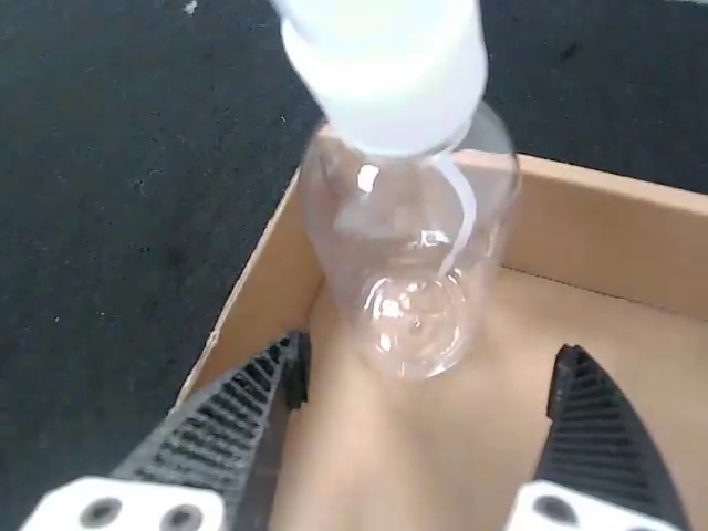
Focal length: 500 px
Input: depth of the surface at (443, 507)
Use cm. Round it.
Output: 15 centimetres
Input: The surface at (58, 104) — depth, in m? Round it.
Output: 0.24 metres
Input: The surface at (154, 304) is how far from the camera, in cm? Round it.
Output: 19 centimetres
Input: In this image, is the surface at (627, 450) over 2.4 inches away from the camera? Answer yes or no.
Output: yes
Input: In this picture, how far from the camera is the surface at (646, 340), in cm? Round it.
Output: 16 centimetres
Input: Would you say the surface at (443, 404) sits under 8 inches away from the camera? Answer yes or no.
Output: yes
